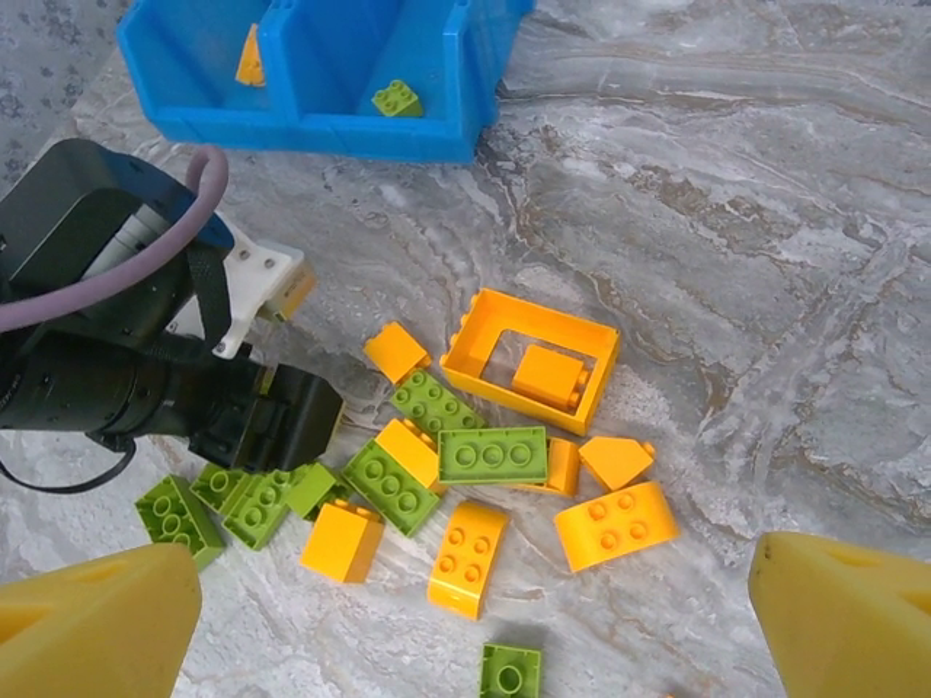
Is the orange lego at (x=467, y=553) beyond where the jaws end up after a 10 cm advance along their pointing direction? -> yes
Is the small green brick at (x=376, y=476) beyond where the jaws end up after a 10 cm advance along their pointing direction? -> yes
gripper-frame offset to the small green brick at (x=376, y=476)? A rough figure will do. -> It's 6 cm to the left, 16 cm down and 23 cm forward in the gripper's frame.
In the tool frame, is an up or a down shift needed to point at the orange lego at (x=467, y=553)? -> In the gripper's own frame, pointing straight at the orange lego at (x=467, y=553) requires the gripper to move down.
